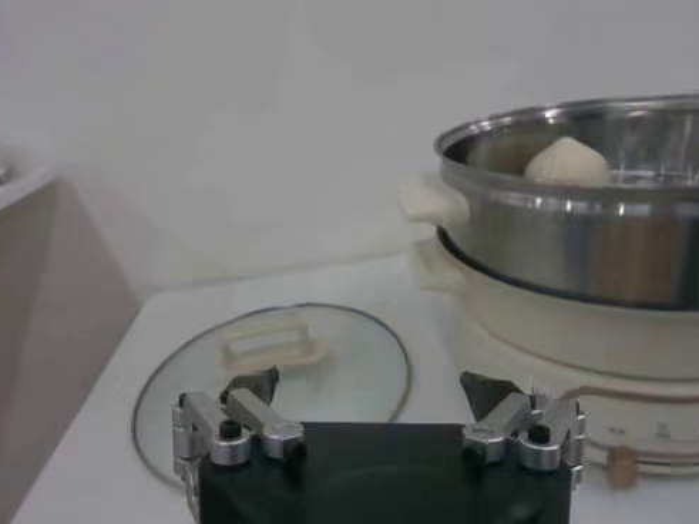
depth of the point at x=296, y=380 around 488 mm
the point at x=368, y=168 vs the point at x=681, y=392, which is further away the point at x=368, y=168
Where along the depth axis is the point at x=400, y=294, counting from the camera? around 613 mm
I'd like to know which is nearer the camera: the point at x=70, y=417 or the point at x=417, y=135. the point at x=417, y=135
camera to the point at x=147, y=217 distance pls around 686 mm
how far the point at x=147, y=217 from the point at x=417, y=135 around 407 mm
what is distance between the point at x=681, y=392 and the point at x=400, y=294 around 351 mm
